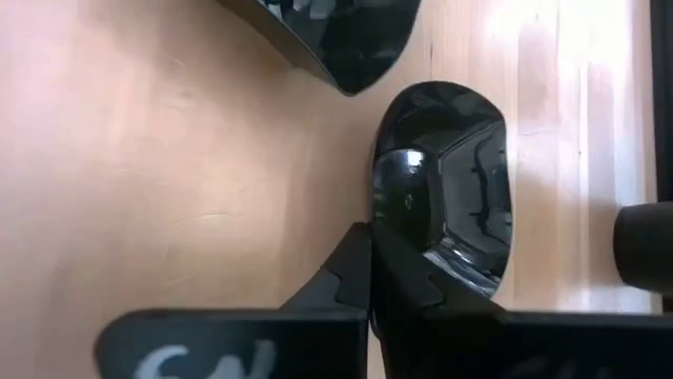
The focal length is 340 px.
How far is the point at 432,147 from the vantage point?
0.13m

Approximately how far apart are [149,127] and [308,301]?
73 millimetres

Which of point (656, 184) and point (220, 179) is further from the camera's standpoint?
point (656, 184)

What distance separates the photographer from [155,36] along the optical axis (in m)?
0.10

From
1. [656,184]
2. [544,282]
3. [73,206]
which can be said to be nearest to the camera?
[73,206]

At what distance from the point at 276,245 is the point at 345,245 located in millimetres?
39

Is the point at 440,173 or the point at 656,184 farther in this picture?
the point at 656,184

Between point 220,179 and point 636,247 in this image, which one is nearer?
point 220,179

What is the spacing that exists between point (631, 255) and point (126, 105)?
311 mm

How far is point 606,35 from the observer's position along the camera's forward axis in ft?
0.92

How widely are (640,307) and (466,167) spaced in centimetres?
24.7

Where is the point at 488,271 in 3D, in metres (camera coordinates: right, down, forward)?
(0.062, 0.032, 0.137)

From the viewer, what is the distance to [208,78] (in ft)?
0.36

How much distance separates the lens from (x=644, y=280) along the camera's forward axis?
235mm

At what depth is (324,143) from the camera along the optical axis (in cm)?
13.3

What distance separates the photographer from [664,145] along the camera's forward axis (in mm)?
303

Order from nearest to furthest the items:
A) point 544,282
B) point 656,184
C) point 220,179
1. point 220,179
2. point 544,282
3. point 656,184

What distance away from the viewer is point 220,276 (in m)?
0.11

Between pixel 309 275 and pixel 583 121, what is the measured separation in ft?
0.79

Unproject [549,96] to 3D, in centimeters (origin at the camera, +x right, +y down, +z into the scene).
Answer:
(14.3, -6.3, 22.6)

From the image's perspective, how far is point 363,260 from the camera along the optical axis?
0.257ft

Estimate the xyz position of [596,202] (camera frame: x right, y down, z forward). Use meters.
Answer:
(0.190, 0.009, 0.245)
